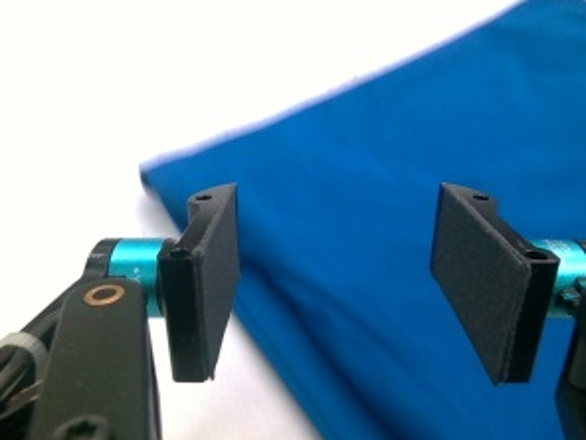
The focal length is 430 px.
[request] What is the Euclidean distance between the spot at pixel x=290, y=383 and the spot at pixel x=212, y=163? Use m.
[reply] Around 0.110 m, point to point.
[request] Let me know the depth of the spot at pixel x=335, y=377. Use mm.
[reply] The camera is 155 mm from the spot at pixel x=335, y=377.
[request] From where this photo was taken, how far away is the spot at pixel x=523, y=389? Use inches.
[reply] It's about 6.2 in away.
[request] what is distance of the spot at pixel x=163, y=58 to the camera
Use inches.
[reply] I'd say 10.7 in.
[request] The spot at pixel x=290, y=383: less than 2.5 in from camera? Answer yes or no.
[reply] No
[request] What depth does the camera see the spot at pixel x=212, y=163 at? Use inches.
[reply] Estimated at 8.3 in.
